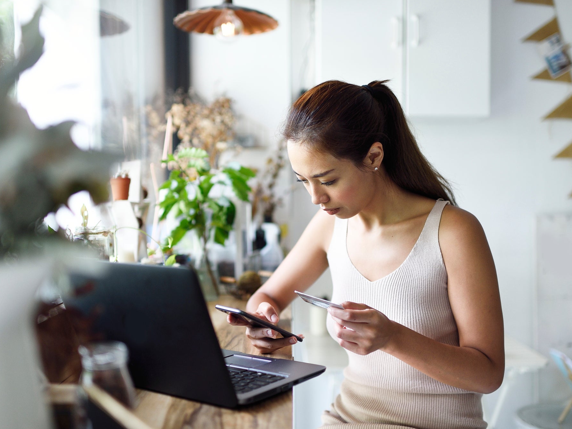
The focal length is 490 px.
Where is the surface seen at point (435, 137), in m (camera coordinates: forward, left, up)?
(2.32, -0.71, 0.37)

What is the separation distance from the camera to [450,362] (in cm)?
97

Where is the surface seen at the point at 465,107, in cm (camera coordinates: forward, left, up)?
(206, -76, 46)

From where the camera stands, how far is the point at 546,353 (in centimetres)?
237

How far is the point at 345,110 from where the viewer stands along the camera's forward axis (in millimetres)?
1133

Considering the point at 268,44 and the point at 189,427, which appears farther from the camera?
the point at 268,44

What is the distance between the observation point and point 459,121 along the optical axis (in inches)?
89.9

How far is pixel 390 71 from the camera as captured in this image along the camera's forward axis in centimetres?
207

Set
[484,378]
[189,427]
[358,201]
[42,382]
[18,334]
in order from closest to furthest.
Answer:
1. [18,334]
2. [42,382]
3. [189,427]
4. [484,378]
5. [358,201]

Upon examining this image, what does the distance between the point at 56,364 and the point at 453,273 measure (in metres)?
0.82

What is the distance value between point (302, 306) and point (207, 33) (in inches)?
51.3

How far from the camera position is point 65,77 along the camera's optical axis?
1266 mm

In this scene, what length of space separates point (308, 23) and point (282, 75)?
0.29 meters

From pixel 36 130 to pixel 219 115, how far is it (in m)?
1.75

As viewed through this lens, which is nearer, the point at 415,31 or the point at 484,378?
the point at 484,378

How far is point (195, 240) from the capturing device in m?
1.74

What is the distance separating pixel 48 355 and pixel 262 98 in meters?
1.83

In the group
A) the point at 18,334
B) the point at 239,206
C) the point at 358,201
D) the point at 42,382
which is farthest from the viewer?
the point at 239,206

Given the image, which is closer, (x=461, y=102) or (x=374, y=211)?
(x=374, y=211)

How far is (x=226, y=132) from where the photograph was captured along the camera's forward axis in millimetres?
2198

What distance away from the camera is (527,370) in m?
1.92

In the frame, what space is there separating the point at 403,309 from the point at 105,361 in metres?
0.83

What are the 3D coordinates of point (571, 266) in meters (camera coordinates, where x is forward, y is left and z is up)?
(2.34, -1.38, -0.25)
